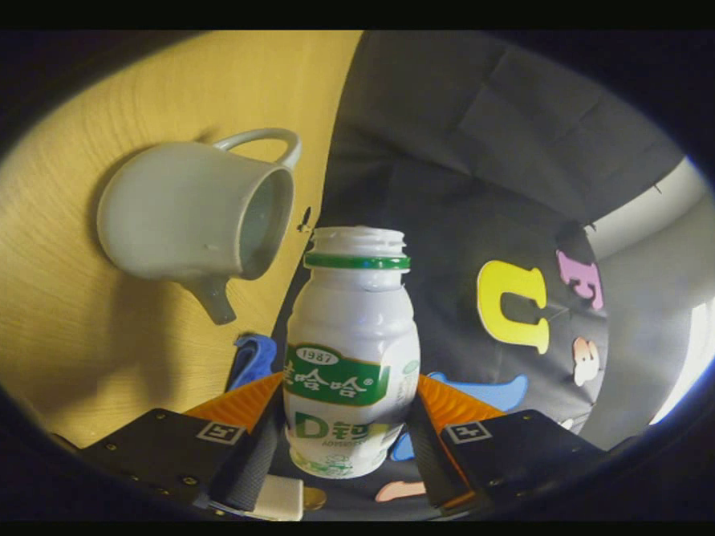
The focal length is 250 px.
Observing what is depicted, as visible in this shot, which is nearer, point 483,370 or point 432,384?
point 432,384

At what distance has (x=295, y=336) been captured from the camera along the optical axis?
0.282 ft

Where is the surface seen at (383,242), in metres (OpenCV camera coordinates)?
(0.009, -0.010, 0.086)

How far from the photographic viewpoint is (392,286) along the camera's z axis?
90 mm

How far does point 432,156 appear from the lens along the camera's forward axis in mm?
565

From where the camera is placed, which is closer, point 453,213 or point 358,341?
point 358,341

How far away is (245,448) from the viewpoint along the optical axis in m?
0.05

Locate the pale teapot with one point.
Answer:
(192,216)

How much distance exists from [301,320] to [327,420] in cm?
5.1

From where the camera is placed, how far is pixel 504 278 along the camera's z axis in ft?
1.93

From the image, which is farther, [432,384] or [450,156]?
[450,156]

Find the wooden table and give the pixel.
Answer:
[55, 324]

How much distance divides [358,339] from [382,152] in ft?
2.02

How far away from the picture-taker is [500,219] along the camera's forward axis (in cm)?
58.8

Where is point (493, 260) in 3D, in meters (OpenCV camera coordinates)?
(0.382, -0.036, 0.597)

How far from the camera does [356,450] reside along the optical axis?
0.271ft

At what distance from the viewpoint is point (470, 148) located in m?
0.56

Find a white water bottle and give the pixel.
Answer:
[351, 348]

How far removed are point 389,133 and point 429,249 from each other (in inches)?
14.94

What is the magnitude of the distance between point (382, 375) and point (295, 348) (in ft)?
0.12
